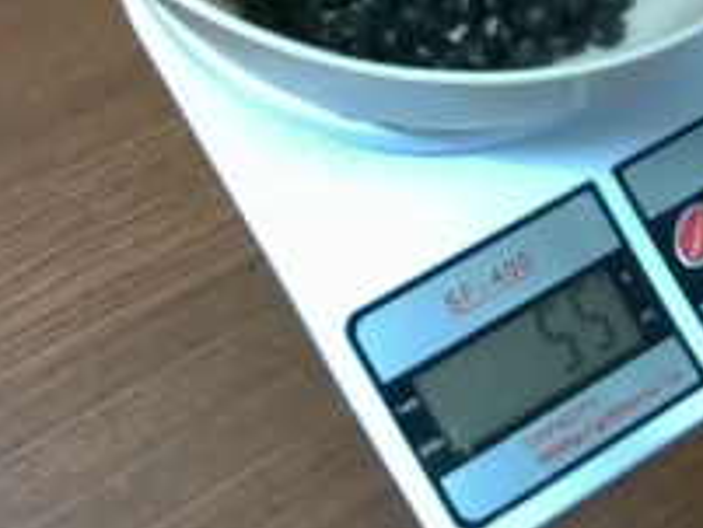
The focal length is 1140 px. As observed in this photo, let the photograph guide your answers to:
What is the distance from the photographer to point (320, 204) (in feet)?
0.871

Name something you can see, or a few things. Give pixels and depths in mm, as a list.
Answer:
- grey display (540, 351): 259 mm

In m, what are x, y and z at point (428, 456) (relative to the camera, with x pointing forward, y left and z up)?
(0.255, -0.018, -0.043)

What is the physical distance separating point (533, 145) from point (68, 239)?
113mm

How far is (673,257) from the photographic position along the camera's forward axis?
0.263 metres

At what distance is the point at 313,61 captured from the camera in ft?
0.611

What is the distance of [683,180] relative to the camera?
0.266 m

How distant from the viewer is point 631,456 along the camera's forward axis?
0.839 feet

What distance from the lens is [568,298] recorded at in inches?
10.25

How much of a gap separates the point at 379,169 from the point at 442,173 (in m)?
0.014

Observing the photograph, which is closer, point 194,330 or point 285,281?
point 285,281

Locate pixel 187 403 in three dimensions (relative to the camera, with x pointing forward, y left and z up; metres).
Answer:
(0.278, 0.036, -0.032)

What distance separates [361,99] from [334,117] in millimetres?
31

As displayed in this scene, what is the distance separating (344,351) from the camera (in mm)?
259

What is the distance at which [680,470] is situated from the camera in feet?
0.884

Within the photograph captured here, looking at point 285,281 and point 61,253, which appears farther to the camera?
point 61,253

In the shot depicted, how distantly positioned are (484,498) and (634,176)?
0.083 metres
